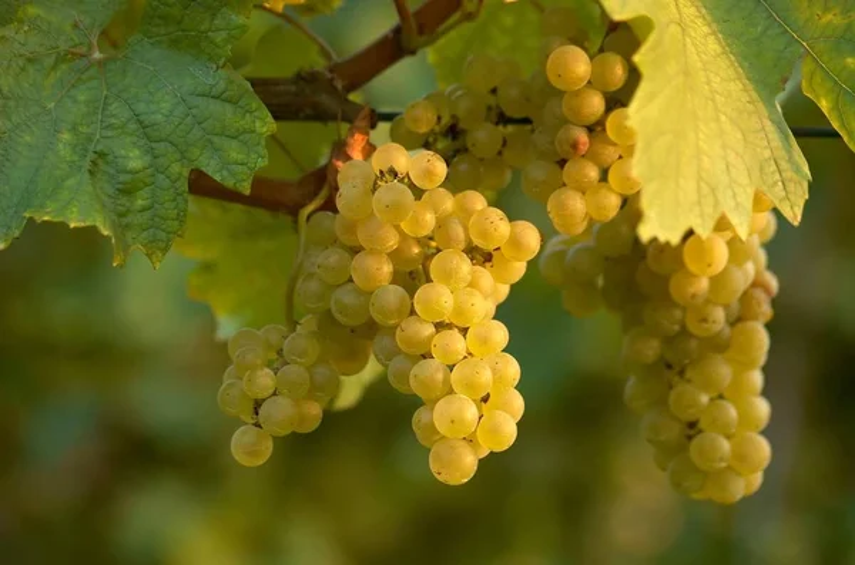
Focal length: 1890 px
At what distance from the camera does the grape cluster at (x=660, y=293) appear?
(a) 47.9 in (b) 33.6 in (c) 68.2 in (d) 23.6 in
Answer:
d
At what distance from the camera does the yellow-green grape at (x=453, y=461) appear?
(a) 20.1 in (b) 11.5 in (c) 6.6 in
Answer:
a
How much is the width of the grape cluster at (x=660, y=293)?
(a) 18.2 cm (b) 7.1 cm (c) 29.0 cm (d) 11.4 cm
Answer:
b
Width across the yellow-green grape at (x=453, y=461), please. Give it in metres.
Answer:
0.014 m
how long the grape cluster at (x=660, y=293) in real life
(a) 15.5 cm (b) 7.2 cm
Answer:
a
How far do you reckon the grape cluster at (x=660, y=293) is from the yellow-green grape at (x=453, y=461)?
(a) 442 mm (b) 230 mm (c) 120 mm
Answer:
c
